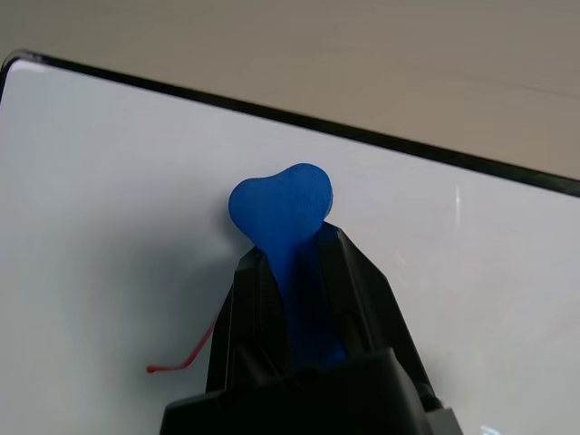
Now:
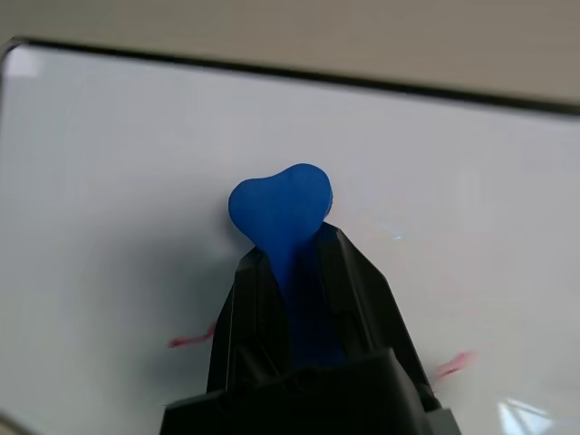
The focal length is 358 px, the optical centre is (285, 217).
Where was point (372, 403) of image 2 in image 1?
on the gripper
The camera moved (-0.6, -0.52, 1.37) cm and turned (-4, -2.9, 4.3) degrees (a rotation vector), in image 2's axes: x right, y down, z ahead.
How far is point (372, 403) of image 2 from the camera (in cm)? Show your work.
In image 1: it moves with the camera, so can't triangulate
Depth by eye ≈ 5.6 cm
